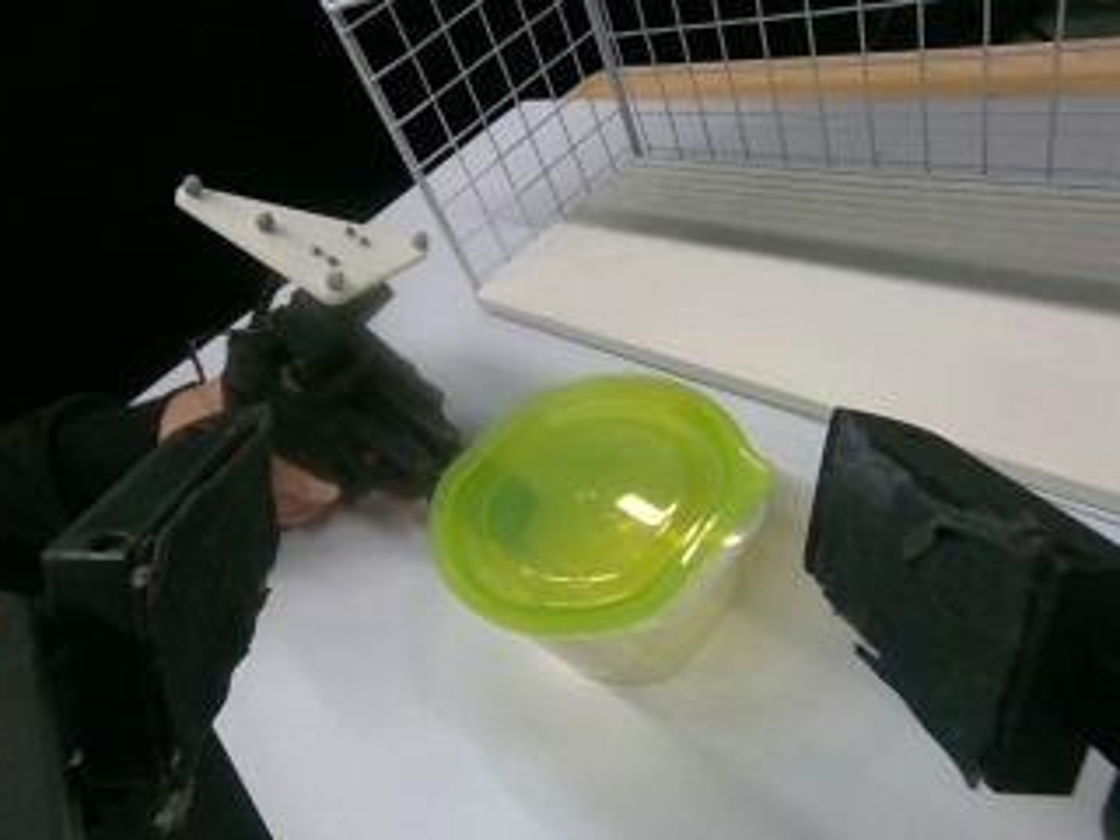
Question: The green lid: how wide in mm?
Answer: 98 mm

Question: Say the depth of the green lid. (Unit: mm)
Answer: 246 mm

